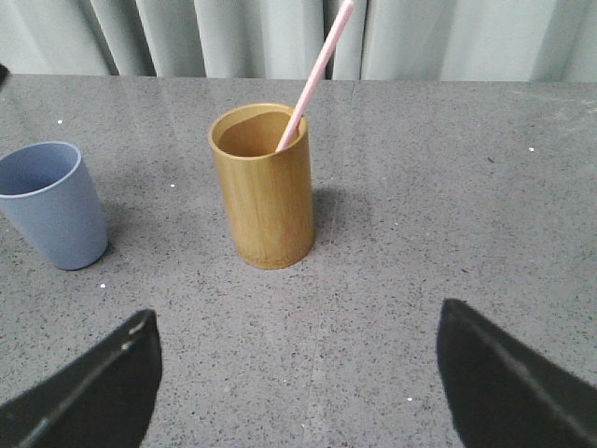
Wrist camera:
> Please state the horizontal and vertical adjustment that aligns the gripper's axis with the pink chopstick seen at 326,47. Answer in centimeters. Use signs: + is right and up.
1.8, 6.6
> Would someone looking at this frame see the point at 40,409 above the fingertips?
no
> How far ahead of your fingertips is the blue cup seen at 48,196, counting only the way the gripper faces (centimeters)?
25.1
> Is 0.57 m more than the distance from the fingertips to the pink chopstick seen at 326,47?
yes
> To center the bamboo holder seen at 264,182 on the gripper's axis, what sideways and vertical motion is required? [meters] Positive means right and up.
-0.029, -0.029
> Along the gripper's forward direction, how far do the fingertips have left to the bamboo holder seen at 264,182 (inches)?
9.3
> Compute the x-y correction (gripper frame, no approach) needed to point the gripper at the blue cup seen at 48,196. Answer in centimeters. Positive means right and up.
-20.1, -4.6
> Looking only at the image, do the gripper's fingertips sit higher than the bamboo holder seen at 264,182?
no
